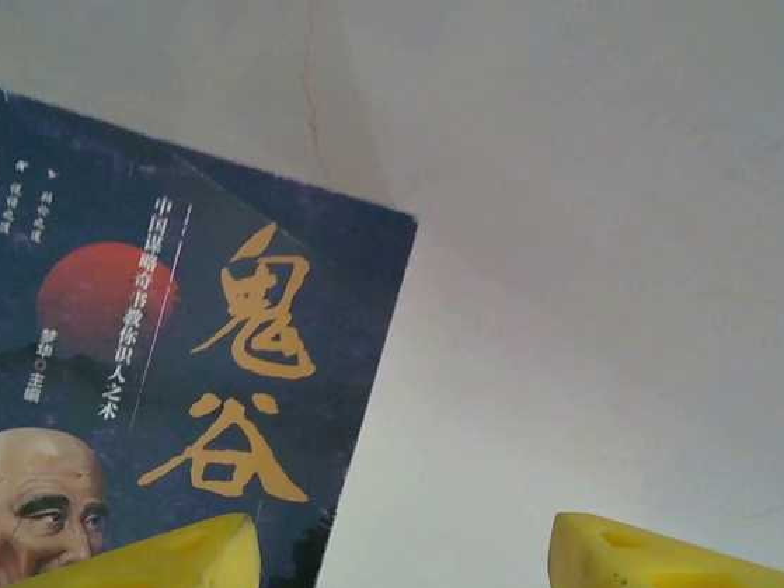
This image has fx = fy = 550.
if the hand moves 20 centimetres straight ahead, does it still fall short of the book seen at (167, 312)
no
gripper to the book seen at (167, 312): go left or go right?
left
